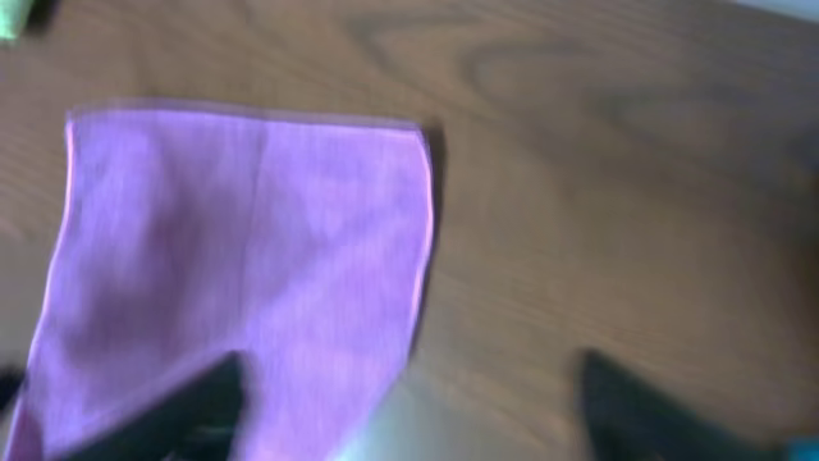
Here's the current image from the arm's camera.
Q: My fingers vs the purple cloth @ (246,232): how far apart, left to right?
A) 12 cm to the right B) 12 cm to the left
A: B
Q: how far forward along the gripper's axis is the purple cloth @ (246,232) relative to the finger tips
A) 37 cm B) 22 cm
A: B
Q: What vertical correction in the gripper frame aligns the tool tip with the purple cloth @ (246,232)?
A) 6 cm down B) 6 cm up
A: A
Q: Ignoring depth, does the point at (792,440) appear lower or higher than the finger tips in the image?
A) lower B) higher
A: A
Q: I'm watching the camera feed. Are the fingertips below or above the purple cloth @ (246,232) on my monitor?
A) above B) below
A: B
